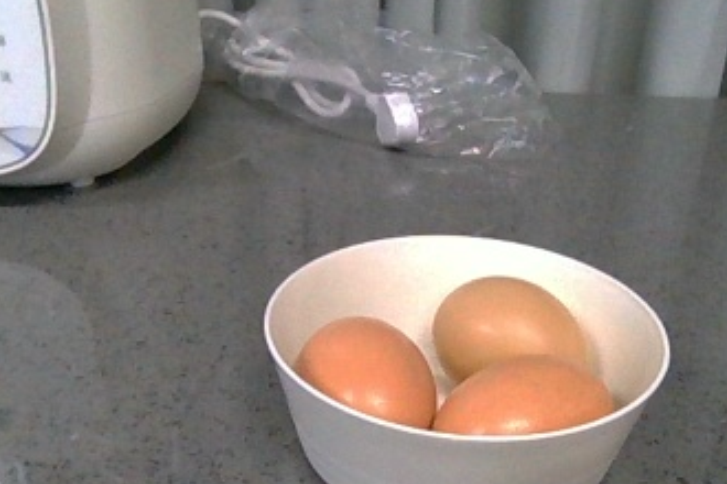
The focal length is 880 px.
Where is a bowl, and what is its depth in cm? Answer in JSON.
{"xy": [421, 480], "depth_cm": 22.8}
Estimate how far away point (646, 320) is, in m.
0.263
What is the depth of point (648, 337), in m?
0.259
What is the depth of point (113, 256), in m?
0.413
